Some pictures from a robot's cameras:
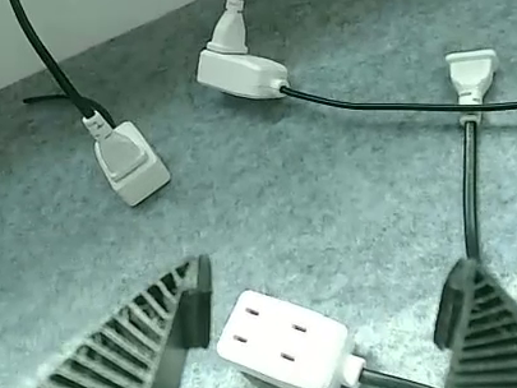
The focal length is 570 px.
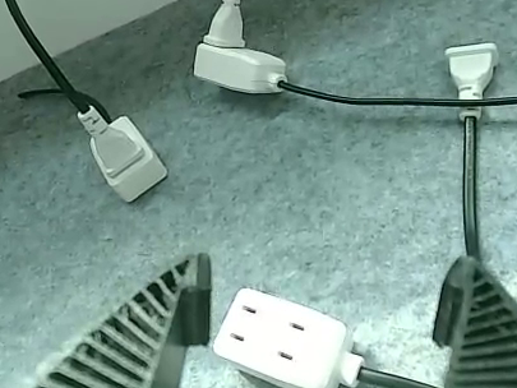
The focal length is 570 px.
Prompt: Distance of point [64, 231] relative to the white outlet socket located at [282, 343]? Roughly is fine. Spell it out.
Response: One hundred sixty-eight millimetres

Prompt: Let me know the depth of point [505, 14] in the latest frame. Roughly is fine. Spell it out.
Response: Two hundred ninety-two millimetres

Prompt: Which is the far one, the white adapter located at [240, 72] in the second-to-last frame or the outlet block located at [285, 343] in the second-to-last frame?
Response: The white adapter

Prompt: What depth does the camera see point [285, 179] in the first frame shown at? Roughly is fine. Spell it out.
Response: Two hundred ninety-five millimetres

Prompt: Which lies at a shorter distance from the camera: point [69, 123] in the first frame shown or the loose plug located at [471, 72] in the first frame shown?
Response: The loose plug located at [471, 72] in the first frame shown

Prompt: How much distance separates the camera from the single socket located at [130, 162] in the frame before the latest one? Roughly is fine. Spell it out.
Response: Three hundred eleven millimetres

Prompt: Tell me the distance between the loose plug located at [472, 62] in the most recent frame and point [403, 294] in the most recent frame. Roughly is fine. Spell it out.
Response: One hundred fifteen millimetres

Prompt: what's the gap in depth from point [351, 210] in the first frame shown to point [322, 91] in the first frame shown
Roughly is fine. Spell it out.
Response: Fifty-one millimetres

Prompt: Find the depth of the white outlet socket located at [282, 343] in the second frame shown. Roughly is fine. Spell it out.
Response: Two hundred twenty millimetres

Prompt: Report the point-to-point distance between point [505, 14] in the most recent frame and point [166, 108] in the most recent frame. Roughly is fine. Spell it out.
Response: One hundred ninety-nine millimetres

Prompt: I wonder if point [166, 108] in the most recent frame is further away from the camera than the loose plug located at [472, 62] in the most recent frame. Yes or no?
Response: Yes

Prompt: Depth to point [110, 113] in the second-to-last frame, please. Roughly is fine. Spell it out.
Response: Three hundred eighty-five millimetres

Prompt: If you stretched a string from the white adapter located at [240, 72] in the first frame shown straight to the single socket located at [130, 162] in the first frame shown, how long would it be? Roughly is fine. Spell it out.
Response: Seventy-eight millimetres

